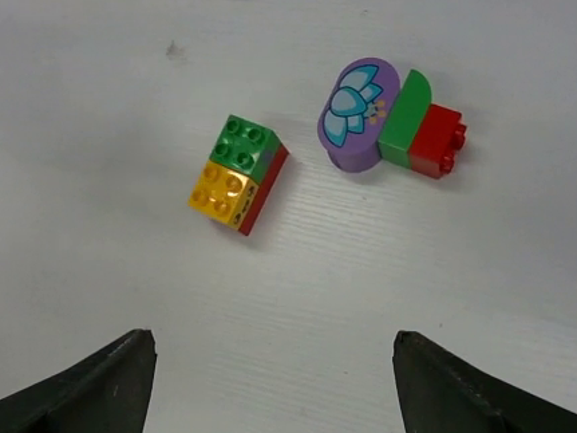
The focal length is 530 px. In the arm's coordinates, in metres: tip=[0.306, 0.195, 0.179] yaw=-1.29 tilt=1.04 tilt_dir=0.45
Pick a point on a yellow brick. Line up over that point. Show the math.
Yellow brick: pixel (224, 193)
Going straight down, the gripper lands at: (360, 349)
Offset right in the picture ≈ -0.074 m
Offset up in the picture ≈ 0.093 m
Picture right, in the arm's axes = (cos(yaw), sin(yaw)) = (cos(-1.29), sin(-1.29)) = (0.277, -0.961)
Picture up, in the arm's axes = (-sin(yaw), cos(yaw)) = (0.961, 0.277)
Move = offset right × picture right + offset up × picture up = -0.074 × (0.277, -0.961) + 0.093 × (0.961, 0.277) = (0.069, 0.097) m
Target = tip + move = (0.306, 0.195) + (0.069, 0.097) = (0.375, 0.292) m
Length of the move = √(0.069² + 0.097²) = 0.119 m
Lined up before moving (within 0.02 m)? 0.119 ≥ 0.02, so no
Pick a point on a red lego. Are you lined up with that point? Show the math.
Red lego: pixel (441, 136)
Going straight down, the gripper lands at: (360, 349)
Offset right in the picture ≈ 0.052 m
Offset up in the picture ≈ 0.117 m
Picture right, in the arm's axes = (cos(yaw), sin(yaw)) = (cos(-1.29), sin(-1.29)) = (0.277, -0.961)
Picture up, in the arm's axes = (-sin(yaw), cos(yaw)) = (0.961, 0.277)
Move = offset right × picture right + offset up × picture up = 0.052 × (0.277, -0.961) + 0.117 × (0.961, 0.277) = (0.127, -0.018) m
Target = tip + move = (0.306, 0.195) + (0.127, -0.018) = (0.433, 0.177) m
Length of the move = √(0.127² + (-0.018)²) = 0.128 m
Lined up (within 0.02 m)? 0.128 ≥ 0.02, so no
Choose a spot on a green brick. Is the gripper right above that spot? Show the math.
Green brick: pixel (411, 106)
Going straight down, the gripper lands at: (360, 349)
Offset right in the picture ≈ 0.037 m
Offset up in the picture ≈ 0.136 m
Picture right, in the arm's axes = (cos(yaw), sin(yaw)) = (cos(-1.29), sin(-1.29)) = (0.277, -0.961)
Picture up, in the arm's axes = (-sin(yaw), cos(yaw)) = (0.961, 0.277)
Move = offset right × picture right + offset up × picture up = 0.037 × (0.277, -0.961) + 0.136 × (0.961, 0.277) = (0.141, 0.002) m
Target = tip + move = (0.306, 0.195) + (0.141, 0.002) = (0.447, 0.197) m
Length of the move = √(0.141² + 0.002²) = 0.141 m
Lined up (within 0.02 m)? 0.141 ≥ 0.02, so no
